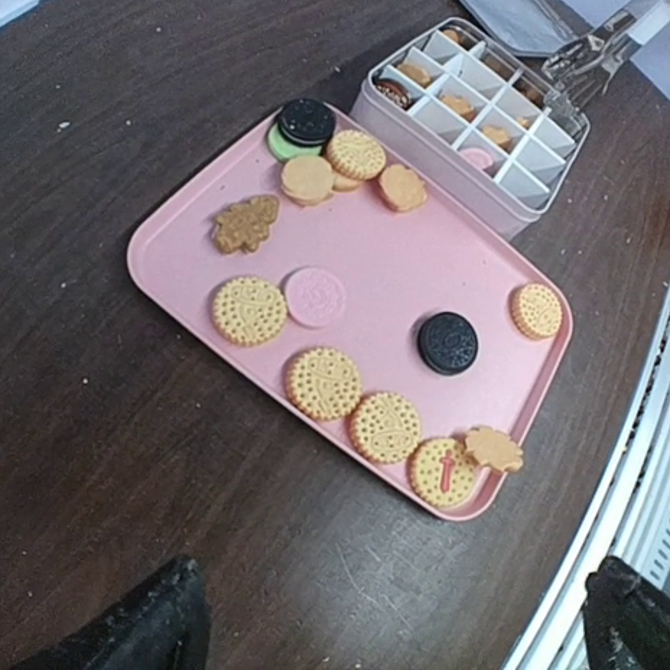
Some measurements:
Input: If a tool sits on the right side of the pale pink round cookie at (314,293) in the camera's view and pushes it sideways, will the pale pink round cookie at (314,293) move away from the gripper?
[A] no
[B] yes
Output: B
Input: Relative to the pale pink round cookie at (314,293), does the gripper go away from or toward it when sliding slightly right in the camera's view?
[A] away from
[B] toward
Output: A
